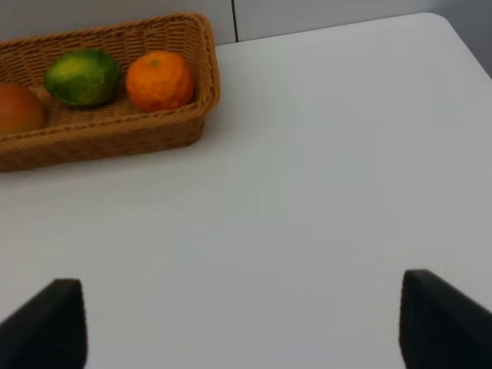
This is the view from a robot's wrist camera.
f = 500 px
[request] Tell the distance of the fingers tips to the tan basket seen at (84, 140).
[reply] 16.7 inches
